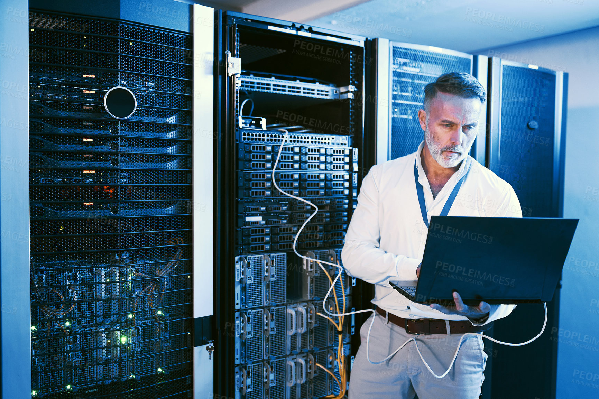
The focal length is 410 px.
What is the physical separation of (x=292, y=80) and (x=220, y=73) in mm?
314

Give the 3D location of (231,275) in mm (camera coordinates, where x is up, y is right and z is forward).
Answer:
(-288, -256, 1529)

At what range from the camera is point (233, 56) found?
149 cm

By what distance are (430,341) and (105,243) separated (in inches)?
45.1

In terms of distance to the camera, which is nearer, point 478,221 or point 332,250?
point 478,221

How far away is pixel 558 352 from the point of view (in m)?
2.94

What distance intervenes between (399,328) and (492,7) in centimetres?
193

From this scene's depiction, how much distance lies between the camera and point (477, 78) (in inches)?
77.5

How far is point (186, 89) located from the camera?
1.44 metres

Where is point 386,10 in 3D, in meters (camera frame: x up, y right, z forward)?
(1.13, 0.52, 2.42)

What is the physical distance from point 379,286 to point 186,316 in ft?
2.36

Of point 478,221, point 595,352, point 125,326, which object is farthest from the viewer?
point 595,352

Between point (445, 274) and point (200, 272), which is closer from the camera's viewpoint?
point (445, 274)

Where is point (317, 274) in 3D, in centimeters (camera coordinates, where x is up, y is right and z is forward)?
(-31, 8, 169)

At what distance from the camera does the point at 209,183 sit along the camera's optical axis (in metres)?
1.47

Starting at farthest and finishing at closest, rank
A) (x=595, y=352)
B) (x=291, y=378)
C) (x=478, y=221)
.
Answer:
(x=595, y=352), (x=291, y=378), (x=478, y=221)

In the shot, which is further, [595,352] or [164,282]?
[595,352]

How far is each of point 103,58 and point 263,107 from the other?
84 cm

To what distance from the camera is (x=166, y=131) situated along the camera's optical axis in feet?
4.65

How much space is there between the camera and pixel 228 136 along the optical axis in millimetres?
1518

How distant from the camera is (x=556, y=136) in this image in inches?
87.2

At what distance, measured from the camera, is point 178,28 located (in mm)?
1403

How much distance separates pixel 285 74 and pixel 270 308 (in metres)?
1.09
